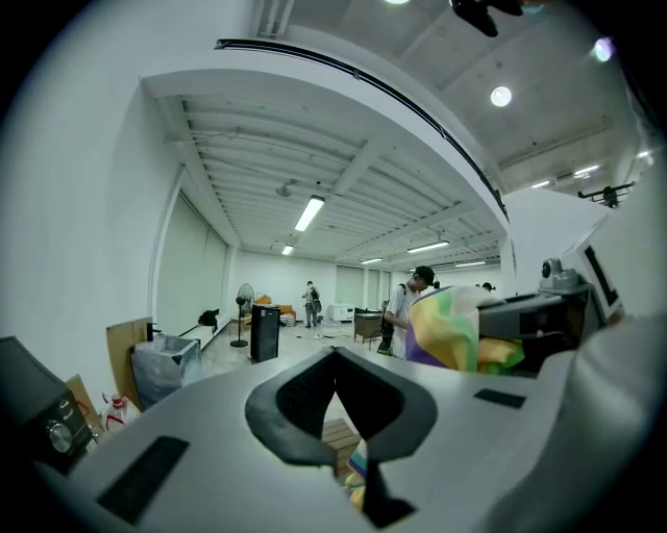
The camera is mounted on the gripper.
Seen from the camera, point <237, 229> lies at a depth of 397.4cm.
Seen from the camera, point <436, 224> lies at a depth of 262.8cm.
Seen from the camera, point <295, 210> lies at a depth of 293.1cm.
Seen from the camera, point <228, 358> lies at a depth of 240.4cm.
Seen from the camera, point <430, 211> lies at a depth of 256.9cm.
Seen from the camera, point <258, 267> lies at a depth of 541.2cm.
